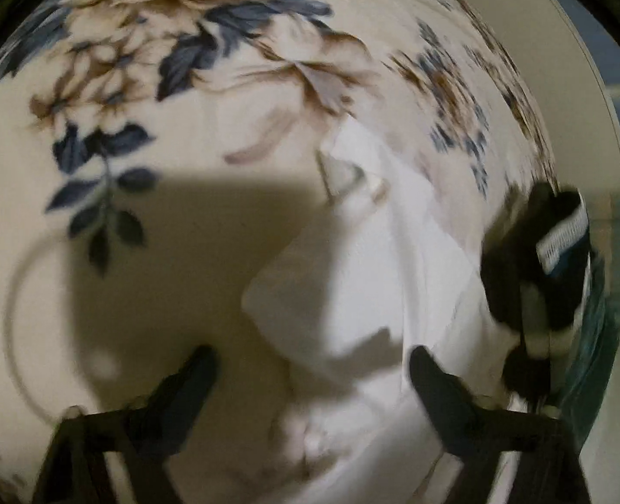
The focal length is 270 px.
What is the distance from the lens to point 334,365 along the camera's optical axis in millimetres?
145

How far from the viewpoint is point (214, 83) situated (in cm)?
10.6

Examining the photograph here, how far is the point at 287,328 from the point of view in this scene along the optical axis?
5.04 inches

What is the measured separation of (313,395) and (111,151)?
0.16 m

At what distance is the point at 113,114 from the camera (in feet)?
0.27

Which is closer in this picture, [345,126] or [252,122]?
[252,122]

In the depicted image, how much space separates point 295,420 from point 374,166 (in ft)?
0.54

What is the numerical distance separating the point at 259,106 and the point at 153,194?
0.07 m

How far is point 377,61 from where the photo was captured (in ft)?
0.57

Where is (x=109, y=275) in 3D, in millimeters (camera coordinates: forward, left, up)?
(86, 82, -8)

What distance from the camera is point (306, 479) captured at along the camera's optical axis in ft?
0.44

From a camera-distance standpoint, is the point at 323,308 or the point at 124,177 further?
the point at 323,308

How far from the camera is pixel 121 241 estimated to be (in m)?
0.09

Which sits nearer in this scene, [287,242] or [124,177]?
[124,177]

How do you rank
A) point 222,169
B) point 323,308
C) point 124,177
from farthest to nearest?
point 323,308
point 222,169
point 124,177

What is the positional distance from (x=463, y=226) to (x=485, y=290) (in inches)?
4.23

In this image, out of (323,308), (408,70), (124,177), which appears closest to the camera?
(124,177)

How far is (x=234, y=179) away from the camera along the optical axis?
115 mm

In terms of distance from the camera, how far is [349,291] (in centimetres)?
15.2

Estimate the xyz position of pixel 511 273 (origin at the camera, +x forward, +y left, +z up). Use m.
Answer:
(0.258, -0.249, -0.021)

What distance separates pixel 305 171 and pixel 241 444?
0.15 meters

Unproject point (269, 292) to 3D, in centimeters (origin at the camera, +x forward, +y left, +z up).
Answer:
(12.3, 1.9, -1.9)

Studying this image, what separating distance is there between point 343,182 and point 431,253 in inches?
4.26
